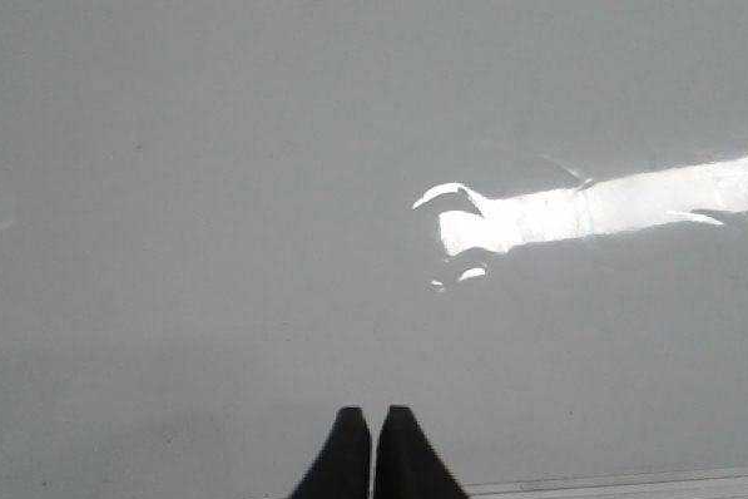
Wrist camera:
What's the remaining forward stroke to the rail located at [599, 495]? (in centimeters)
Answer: 3.9 cm
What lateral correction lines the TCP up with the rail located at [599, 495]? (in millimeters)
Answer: Right: 62 mm
